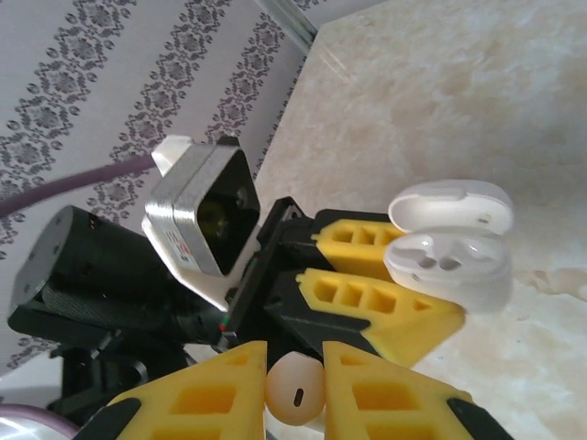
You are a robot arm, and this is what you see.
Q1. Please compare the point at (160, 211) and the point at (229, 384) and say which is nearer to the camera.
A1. the point at (229, 384)

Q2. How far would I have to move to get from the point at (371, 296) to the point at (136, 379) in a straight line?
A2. 15.6 cm

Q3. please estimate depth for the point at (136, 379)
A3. 21.4 cm

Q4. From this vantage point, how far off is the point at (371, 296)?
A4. 14.6 cm

